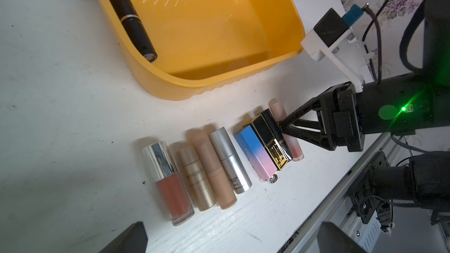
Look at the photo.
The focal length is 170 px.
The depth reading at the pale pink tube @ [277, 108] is 26.2cm.
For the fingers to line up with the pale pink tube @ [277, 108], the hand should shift 6.1cm right.
